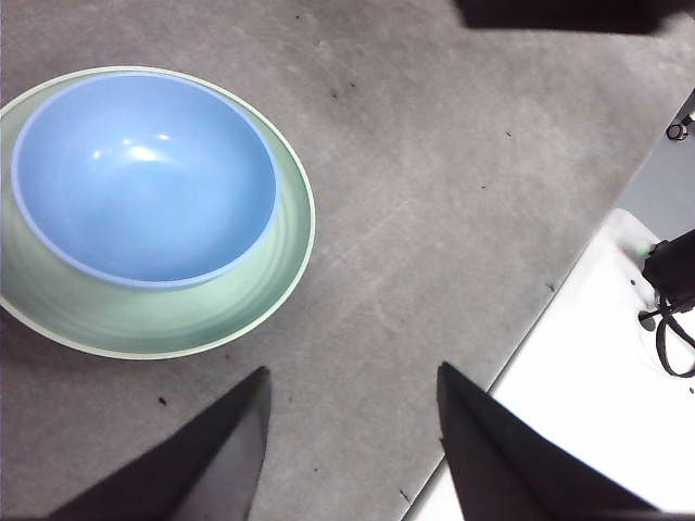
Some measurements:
The bowl at pixel x=141, y=174 within 0.1 m of the fingers' ends? Return a boolean. -> false
